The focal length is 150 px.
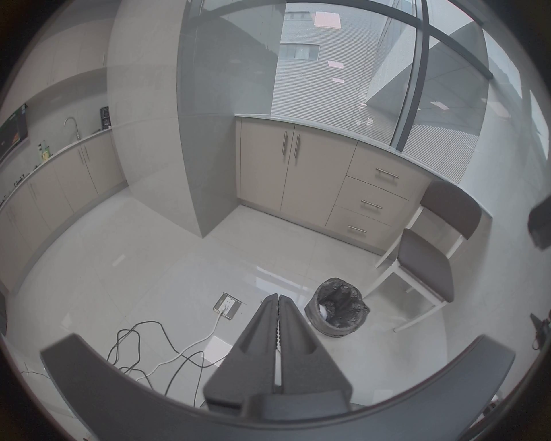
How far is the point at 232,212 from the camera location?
4.285 ft

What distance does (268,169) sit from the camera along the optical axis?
1.022 meters

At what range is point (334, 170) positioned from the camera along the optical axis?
2.791 ft

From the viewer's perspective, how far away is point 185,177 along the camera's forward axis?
2.334 feet

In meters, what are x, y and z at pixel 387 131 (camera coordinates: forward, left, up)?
(0.935, -0.936, 0.745)

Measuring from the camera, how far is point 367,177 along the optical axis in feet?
2.571

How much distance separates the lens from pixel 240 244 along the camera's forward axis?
1.050m

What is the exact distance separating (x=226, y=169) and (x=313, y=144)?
0.617 meters

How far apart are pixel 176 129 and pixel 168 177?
345mm

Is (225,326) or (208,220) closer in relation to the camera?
(225,326)

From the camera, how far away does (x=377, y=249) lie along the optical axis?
1079 mm

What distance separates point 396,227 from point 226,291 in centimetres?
119.4

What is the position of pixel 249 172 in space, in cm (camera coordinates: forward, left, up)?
(109.9, 20.2, 36.7)

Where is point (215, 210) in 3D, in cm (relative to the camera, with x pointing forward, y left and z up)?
(107.8, 45.3, 7.5)

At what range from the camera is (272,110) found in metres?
1.226

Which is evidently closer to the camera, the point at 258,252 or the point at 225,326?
the point at 225,326

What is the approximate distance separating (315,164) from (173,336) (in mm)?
1249

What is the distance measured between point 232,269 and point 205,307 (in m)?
0.281

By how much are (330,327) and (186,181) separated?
0.968 meters

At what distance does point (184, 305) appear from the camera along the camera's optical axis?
0.658m

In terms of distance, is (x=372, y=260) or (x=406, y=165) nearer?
(x=406, y=165)
